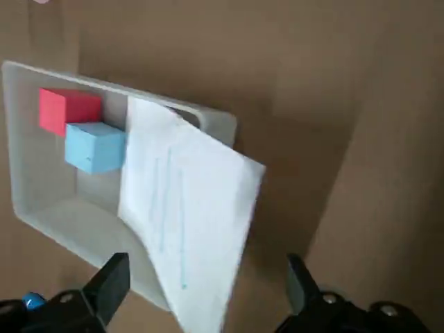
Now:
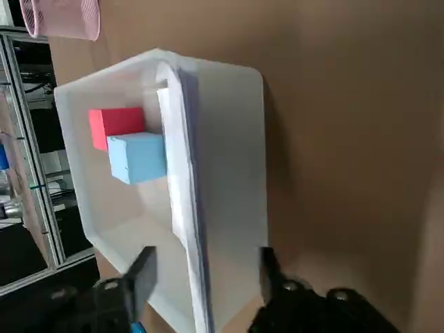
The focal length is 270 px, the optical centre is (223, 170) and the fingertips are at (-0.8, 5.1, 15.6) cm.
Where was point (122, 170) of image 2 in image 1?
[82, 159]
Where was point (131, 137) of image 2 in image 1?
[94, 129]
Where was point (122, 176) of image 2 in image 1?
[81, 165]
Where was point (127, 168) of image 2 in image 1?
[91, 160]
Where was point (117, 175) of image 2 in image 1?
[73, 163]
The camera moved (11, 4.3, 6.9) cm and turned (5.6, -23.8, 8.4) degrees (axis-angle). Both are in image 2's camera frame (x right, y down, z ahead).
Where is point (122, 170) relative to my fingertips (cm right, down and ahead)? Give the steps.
Match in image 1: (82, 159)
Lens distortion: small
Corrected for the turn = (82, 159) rotated by (-5.6, 23.8, -8.4) degrees = (206, 196)
Parallax in x = 206 - 122 = 84 px
Pixels from centre = 206 - 223 = -17 px
Depth = (focal length * move right - pixels from centre * move ahead) / parallax = (270 * 11 - (-17) * 6.9) / 84 = (2970 - (-117.3)) / 84 = 3087.3 / 84 = 36.8 cm
Right of the camera = (x - centre x) * depth / focal length = (122 - 223) * 36.8 / 270 = -13.8 cm
Down from the camera = (y - centre y) * depth / focal length = (170 - 170) * 36.8 / 270 = 0.0 cm
Offset = (right, down, depth) - fingertips = (-13.8, 0.0, 36.8) - (-0.8, 5.1, 15.6) = (-13.0, -5.1, 21.2) cm
Would the fingertips close on that exact spot? no
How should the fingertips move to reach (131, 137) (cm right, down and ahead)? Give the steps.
Match in image 1: (94, 129)
Lens distortion: small
Corrected for the turn = (94, 129) rotated by (-5.6, 23.8, -8.4) degrees = (213, 168)
Parallax in x = 213 - 131 = 82 px
Pixels from centre = 213 - 223 = -10 px
Depth = (focal length * move right - pixels from centre * move ahead) / parallax = (270 * 11 - (-10) * 6.9) / 82 = (2970 - (-69)) / 82 = 3039 / 82 = 37.1 cm
Right of the camera = (x - centre x) * depth / focal length = (131 - 223) * 37.1 / 270 = -12.6 cm
Down from the camera = (y - centre y) * depth / focal length = (137 - 170) * 37.1 / 270 = -4.5 cm
Offset = (right, down, depth) - fingertips = (-12.6, -4.5, 37.1) - (-0.8, 5.1, 15.6) = (-11.8, -9.6, 21.5) cm
Would the fingertips close on that exact spot? no
